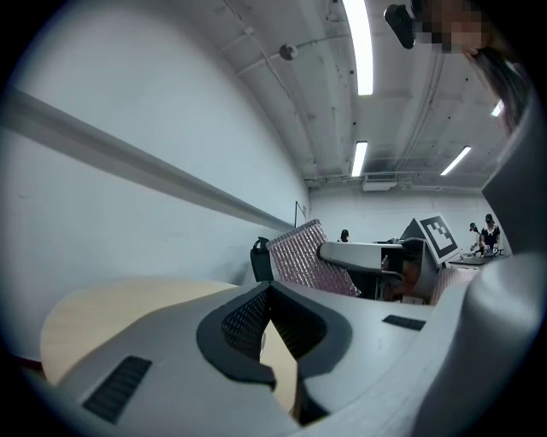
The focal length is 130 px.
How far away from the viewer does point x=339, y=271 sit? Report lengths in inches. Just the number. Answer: 5.7
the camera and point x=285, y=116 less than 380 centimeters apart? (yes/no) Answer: Yes.
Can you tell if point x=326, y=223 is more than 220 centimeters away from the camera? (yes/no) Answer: Yes.
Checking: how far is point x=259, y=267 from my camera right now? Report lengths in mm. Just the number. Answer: 1159
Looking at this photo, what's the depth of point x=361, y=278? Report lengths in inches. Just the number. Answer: 5.5
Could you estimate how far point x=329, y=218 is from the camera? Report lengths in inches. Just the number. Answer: 151.7
